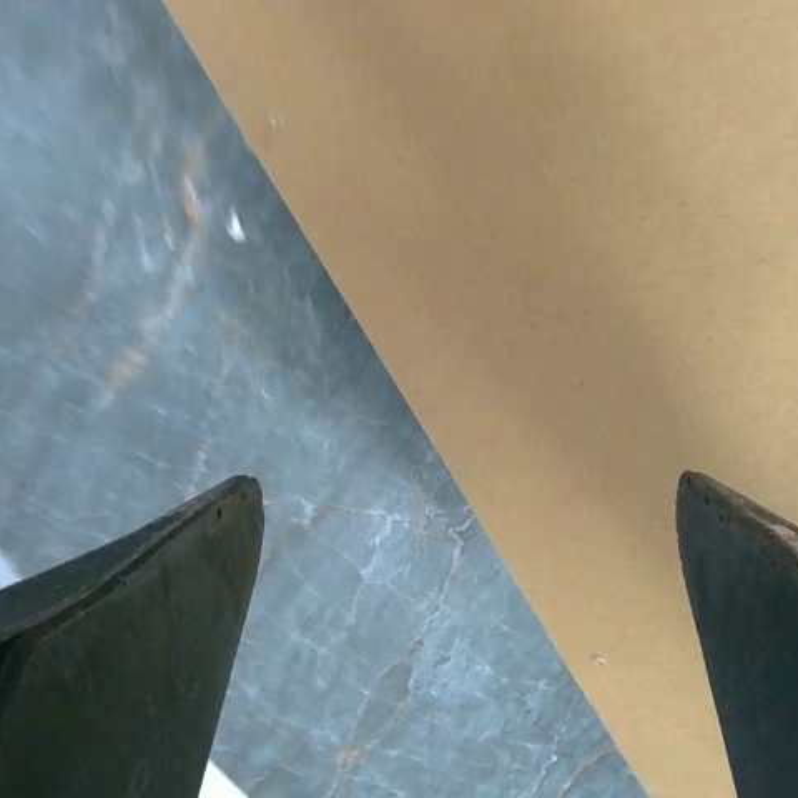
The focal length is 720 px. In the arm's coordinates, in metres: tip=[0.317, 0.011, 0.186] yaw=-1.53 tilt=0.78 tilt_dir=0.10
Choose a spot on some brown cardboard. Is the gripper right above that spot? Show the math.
Brown cardboard: pixel (735, 240)
Going straight down, the gripper lands at: (486, 420)
Error right in the image: about 0.075 m
Error up in the image: about 0.059 m
Image right, in the arm's axes = (cos(yaw), sin(yaw)) = (cos(-1.53), sin(-1.53)) = (0.041, -0.999)
Image up, in the arm's axes = (-sin(yaw), cos(yaw)) = (0.999, 0.041)
Move = error right * image right + error up * image up = 0.075 * (0.041, -0.999) + 0.059 * (0.999, 0.041) = (0.062, -0.073) m
Goal = tip + move = (0.317, 0.011) + (0.062, -0.073) = (0.379, -0.062) m
Distance to move = sqrt(0.062^2 + (-0.073)^2) = 0.096 m
Lined up (within 0.02 m)? 0.096 >= 0.02, so no
